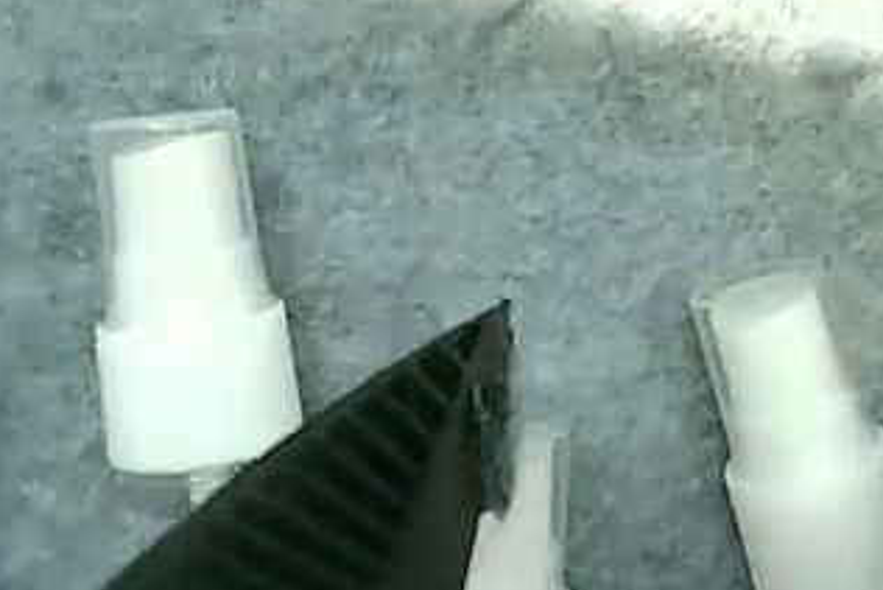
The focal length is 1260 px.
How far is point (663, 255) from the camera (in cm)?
16.7
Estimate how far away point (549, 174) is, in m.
0.165
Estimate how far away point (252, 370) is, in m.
0.147
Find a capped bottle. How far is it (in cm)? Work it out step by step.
Location: (188, 306)
Edge pixels: (107, 305), (268, 289)
Apparent span = √((268 - 107)² + (305 - 289)²) = 162 px
Real span ≈ 1.8 cm
Depth = focal length · real span / apparent span = 1260 · 1.8 / 162 = 14.0 cm
